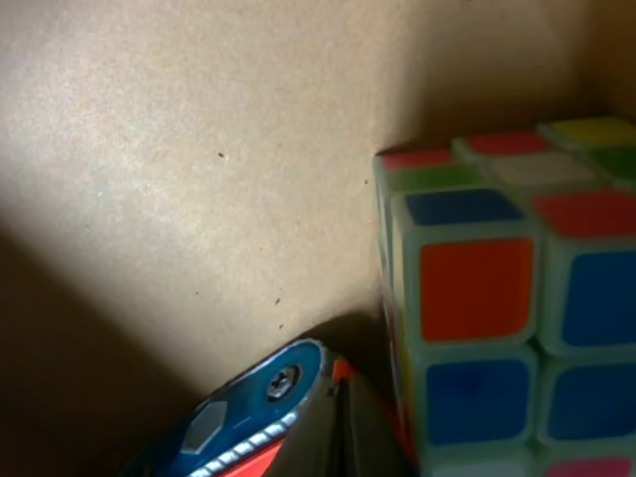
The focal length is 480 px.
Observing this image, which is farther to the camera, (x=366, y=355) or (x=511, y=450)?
(x=366, y=355)

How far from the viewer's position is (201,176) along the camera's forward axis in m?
0.118

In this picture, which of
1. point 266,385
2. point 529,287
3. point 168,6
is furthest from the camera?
point 266,385

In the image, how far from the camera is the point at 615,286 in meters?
0.065

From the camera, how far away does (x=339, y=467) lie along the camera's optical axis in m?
0.071

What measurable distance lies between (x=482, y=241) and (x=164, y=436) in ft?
0.406

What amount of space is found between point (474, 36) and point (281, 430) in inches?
3.83

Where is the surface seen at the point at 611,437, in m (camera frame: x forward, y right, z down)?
(0.080, 0.050, 0.034)

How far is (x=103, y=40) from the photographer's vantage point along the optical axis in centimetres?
10.5

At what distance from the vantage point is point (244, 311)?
0.440ft

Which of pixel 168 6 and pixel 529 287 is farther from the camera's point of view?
pixel 168 6

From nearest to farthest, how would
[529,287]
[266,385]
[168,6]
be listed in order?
[529,287]
[168,6]
[266,385]

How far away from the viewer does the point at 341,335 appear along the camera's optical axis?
13.7 cm

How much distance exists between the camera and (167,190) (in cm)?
12.0

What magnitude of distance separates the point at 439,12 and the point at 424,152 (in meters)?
0.030

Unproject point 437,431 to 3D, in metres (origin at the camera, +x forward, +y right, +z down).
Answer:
(0.081, 0.020, 0.033)

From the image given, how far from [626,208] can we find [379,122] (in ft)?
0.187

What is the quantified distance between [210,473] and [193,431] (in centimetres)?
2.0

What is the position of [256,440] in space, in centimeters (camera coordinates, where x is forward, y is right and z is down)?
(11.2, -1.4, 4.7)

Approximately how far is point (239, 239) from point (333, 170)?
0.030m

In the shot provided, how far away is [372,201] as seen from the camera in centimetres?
11.9

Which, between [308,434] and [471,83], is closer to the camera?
[308,434]

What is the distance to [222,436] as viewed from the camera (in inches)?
4.78
